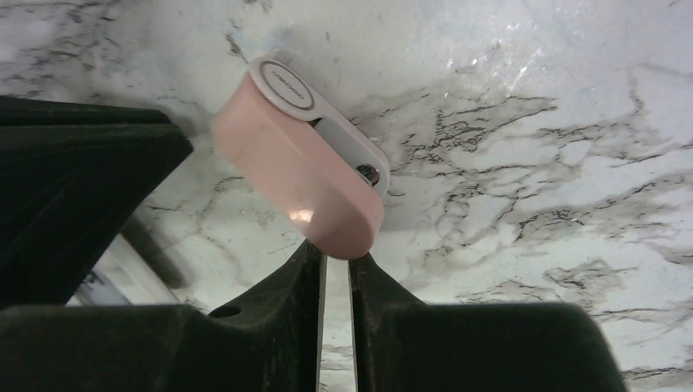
Compute the depth of the spot at (600,152) in camera coordinates. Report lengths in millimeters. A rough figure will do. Return JSON.
Answer:
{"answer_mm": 125}
distance the spot at (427,74) and the spot at (157,51)
Report lengths in millimeters. A rough figure will do. Return JSON.
Answer:
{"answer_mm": 96}
How distant is the spot at (281,77) from the spot at (582,163) (millimeters)? A rough figure will do. Return JSON.
Answer:
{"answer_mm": 111}
